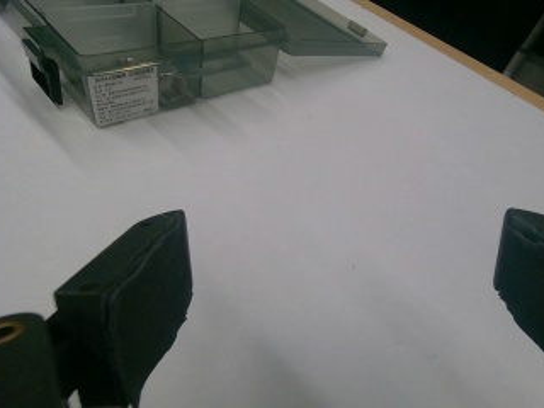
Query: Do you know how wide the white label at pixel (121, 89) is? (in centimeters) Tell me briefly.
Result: In reality, the white label at pixel (121, 89) is 3.3 cm wide.
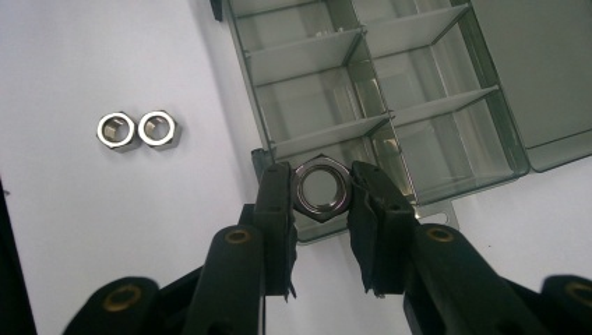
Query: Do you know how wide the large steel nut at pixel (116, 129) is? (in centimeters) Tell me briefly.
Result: In reality, the large steel nut at pixel (116, 129) is 2.1 cm wide.
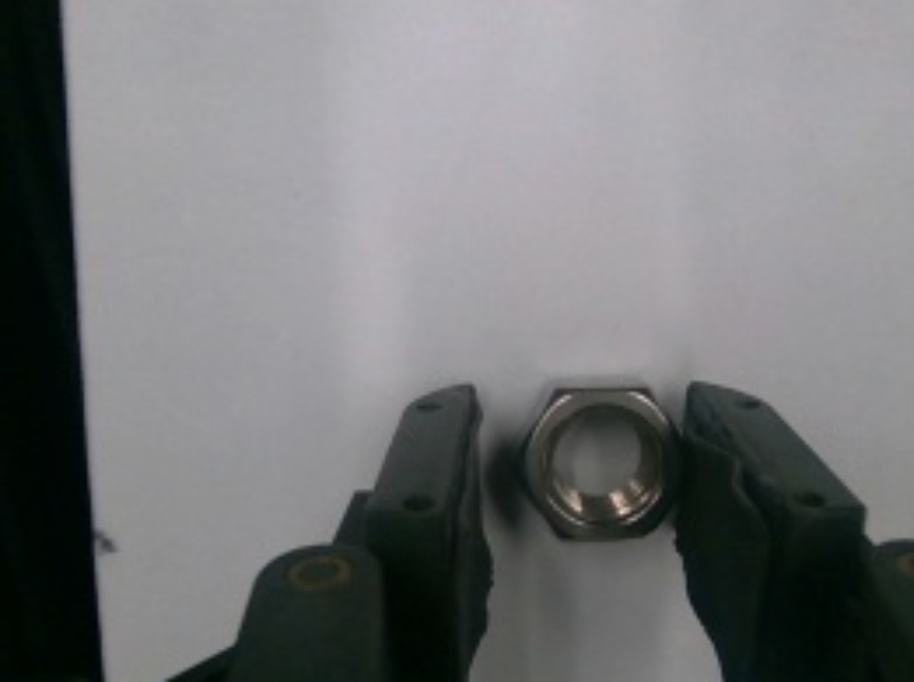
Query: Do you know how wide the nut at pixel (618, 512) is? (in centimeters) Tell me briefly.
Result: In reality, the nut at pixel (618, 512) is 1.8 cm wide.
